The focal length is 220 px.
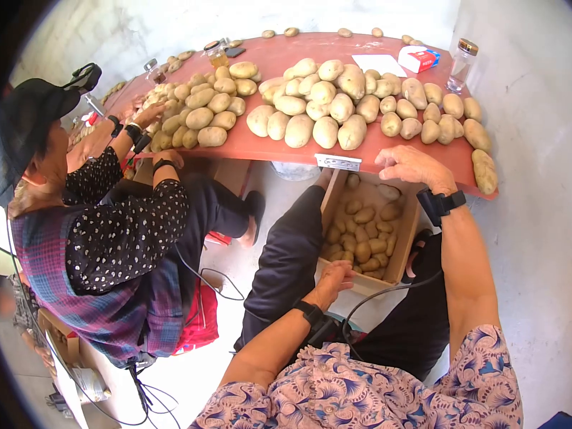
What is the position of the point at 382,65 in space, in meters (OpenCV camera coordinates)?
(0.306, -0.513, 0.568)

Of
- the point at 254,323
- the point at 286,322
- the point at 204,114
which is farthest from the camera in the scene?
the point at 204,114

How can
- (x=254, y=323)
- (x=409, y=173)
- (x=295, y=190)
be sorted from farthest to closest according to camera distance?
(x=295, y=190) → (x=254, y=323) → (x=409, y=173)

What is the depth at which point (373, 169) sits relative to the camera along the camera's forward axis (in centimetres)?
45.8

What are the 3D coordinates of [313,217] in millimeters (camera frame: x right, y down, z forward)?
(67, 7, 546)

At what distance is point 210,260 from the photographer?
0.879 m

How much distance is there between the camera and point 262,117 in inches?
19.74

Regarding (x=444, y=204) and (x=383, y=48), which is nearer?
(x=444, y=204)

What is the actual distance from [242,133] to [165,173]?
22.5 centimetres

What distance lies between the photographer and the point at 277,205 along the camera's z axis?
0.881 meters

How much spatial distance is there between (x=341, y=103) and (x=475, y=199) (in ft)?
1.653

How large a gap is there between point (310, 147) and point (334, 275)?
29.2 cm

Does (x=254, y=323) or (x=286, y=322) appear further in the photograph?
(x=254, y=323)

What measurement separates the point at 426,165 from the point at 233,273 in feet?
2.523

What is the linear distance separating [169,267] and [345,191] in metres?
0.676

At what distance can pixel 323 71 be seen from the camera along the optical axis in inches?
15.65

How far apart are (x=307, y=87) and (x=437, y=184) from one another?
0.351 meters

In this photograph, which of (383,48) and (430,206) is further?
(383,48)

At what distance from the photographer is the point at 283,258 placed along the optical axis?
0.465 meters

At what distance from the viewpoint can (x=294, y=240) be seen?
0.481 meters

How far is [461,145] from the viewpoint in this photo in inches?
16.32

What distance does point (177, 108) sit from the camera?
1.977 ft

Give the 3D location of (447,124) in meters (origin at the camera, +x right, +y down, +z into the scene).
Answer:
(0.375, -0.222, 0.387)
